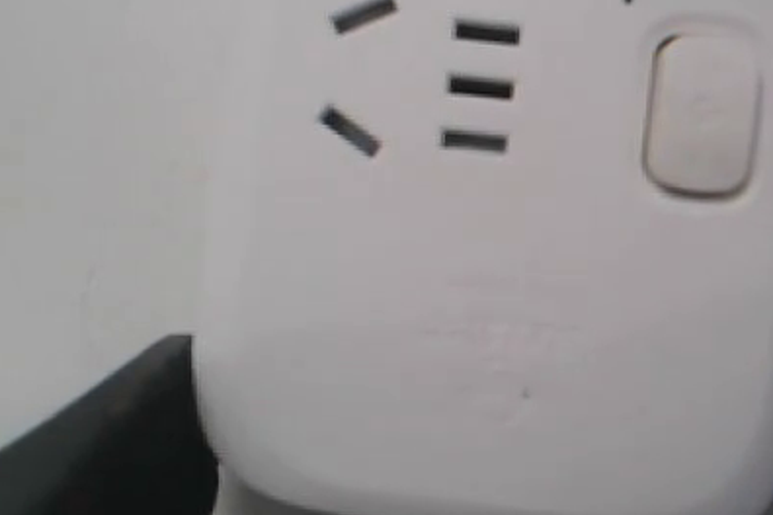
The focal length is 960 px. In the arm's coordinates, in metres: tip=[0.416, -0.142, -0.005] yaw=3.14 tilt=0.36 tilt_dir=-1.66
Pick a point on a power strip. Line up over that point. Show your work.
Power strip: pixel (522, 190)
Going straight down, the gripper lands at: (503, 440)
Error right in the image: about 0.002 m
Error up in the image: about 0.031 m
Image right, in the arm's axes = (cos(yaw), sin(yaw)) = (cos(3.14), sin(3.14)) = (-1.000, 0.002)
Image up, in the arm's axes = (-sin(yaw), cos(yaw)) = (-0.002, -1.000)
Move = error right * image right + error up * image up = 0.002 * (-1.000, 0.002) + 0.031 * (-0.002, -1.000) = (-0.002, -0.031) m
Target = tip + move = (0.416, -0.142) + (-0.002, -0.031) = (0.414, -0.173) m
Length of the move = sqrt((-0.002)^2 + (-0.031)^2) = 0.031 m
Lined up before moving (within 0.02 m)? 0.031 >= 0.02, so no
